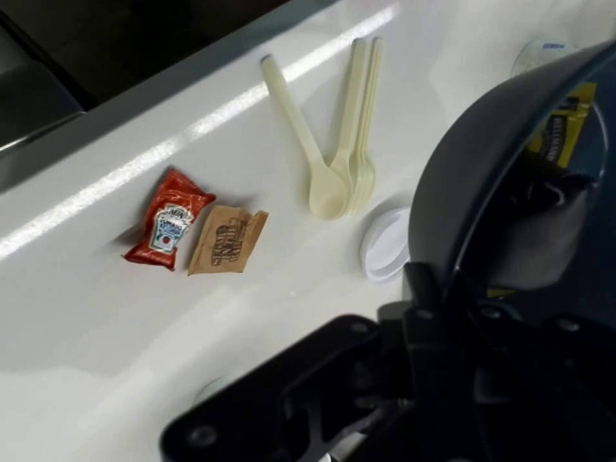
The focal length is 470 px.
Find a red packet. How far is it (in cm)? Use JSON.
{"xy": [180, 199], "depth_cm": 31.9}
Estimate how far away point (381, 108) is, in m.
0.407
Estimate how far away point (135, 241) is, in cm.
31.8
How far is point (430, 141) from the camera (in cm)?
47.1
